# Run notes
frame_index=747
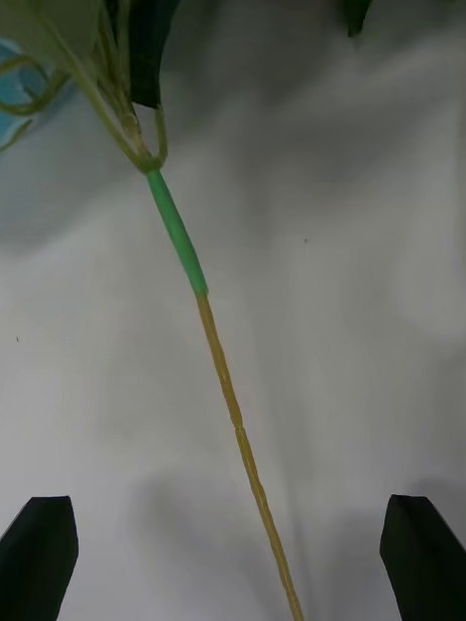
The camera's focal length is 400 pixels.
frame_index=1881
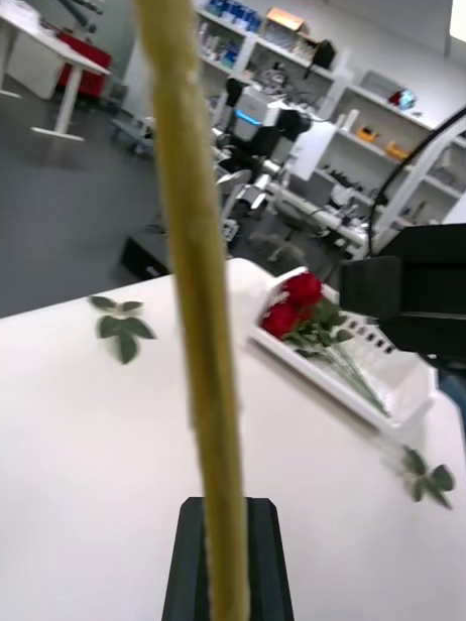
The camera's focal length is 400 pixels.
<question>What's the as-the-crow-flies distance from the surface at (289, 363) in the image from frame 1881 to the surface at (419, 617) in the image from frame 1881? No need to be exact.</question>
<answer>~414 mm</answer>
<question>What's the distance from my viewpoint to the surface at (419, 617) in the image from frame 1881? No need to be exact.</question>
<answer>~449 mm</answer>
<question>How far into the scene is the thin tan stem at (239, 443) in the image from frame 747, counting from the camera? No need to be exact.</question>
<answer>~125 mm</answer>
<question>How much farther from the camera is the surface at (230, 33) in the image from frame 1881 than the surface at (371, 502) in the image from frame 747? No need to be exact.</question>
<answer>5695 mm</answer>
